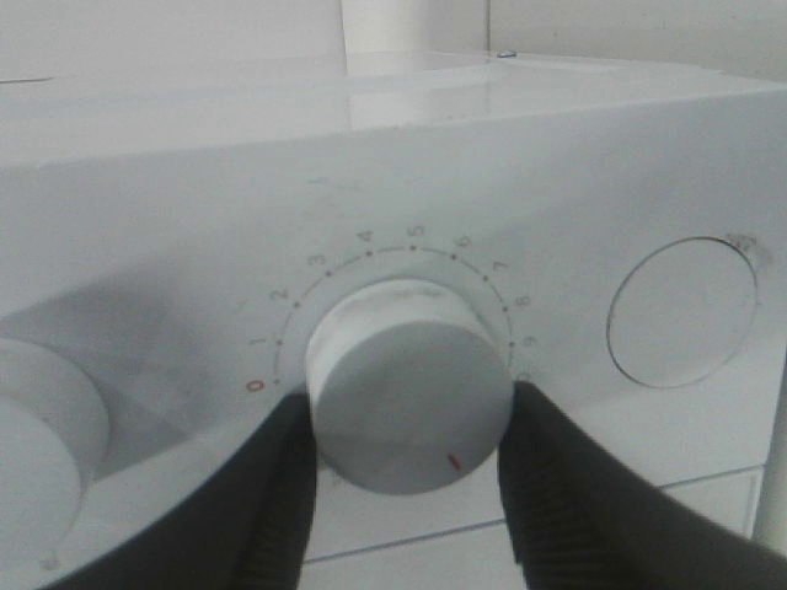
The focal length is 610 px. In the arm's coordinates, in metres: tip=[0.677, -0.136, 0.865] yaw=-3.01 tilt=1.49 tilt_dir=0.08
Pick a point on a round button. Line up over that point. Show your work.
Round button: pixel (683, 314)
Spot straight below the gripper: (395, 432)
Offset right in the picture ~ -0.011 m, ignoring height (the point only appears right of the landing spot because of the viewpoint)
Offset up in the picture ~ 0.020 m
Picture right, in the arm's axes = (cos(yaw), sin(yaw)) = (cos(-3.01), sin(-3.01)) = (-0.991, -0.131)
Picture up, in the arm's axes = (-sin(yaw), cos(yaw)) = (0.131, -0.991)
Move = offset right * picture right + offset up * picture up = -0.011 * (-0.991, -0.131) + 0.020 * (0.131, -0.991) = (0.014, -0.018) m
New position = tip + move = (0.677, -0.136) + (0.014, -0.018) = (0.691, -0.154) m
Length of the move = sqrt(0.014**2 + (-0.018)**2) = 0.023 m
Lined up before the move (within 0.02 m)? 0.023 >= 0.02, so no
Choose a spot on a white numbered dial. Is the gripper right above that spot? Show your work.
White numbered dial: pixel (406, 375)
Spot straight below the gripper: (395, 432)
Offset right in the picture ~ 0.010 m
Offset up in the picture ~ 0.018 m
Picture right, in the arm's axes = (cos(yaw), sin(yaw)) = (cos(-3.01), sin(-3.01)) = (-0.991, -0.131)
Picture up, in the arm's axes = (-sin(yaw), cos(yaw)) = (0.131, -0.991)
Move = offset right * picture right + offset up * picture up = 0.010 * (-0.991, -0.131) + 0.018 * (0.131, -0.991) = (-0.008, -0.019) m
New position = tip + move = (0.677, -0.136) + (-0.008, -0.019) = (0.669, -0.155) m
Length of the move = sqrt((-0.008)**2 + (-0.019)**2) = 0.021 m
Lined up (within 0.02 m)? 0.021 >= 0.02, so no
